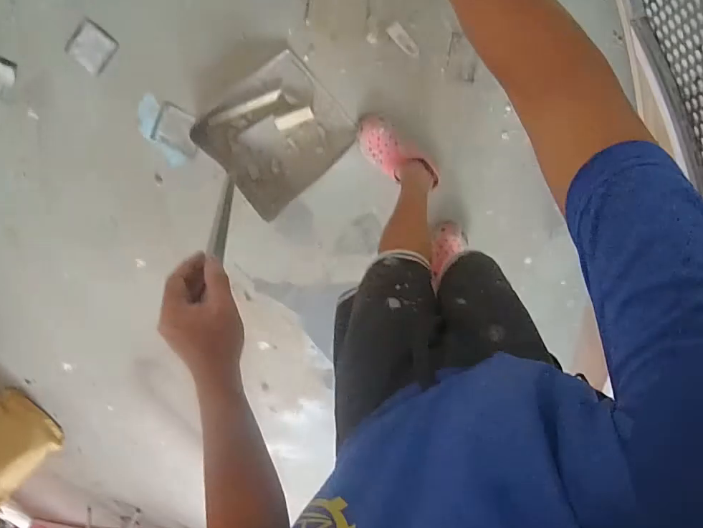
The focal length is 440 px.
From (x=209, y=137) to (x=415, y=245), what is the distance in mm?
608

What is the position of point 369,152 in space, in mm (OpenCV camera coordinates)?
(49, -284, 1109)

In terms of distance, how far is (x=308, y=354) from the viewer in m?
1.598

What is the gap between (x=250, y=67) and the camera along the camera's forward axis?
997mm

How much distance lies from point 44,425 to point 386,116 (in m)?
2.415

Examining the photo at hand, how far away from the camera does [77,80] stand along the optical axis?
39.18 inches

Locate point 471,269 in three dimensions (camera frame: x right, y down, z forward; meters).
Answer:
(0.243, 0.012, 0.870)

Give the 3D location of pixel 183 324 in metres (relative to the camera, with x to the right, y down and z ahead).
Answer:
(-0.148, 0.054, 0.369)

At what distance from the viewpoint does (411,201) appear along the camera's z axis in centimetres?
104.5

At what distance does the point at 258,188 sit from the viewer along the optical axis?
116.1 cm

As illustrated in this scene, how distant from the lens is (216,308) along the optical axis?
0.376 m

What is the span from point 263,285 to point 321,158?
46.3 centimetres

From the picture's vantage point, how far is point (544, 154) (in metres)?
0.254

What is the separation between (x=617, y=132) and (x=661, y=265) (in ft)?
0.304

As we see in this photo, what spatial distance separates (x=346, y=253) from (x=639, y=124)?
3.621 feet

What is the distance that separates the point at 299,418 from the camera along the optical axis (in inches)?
71.52

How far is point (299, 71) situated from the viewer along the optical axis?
1.014m

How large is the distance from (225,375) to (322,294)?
3.396 feet
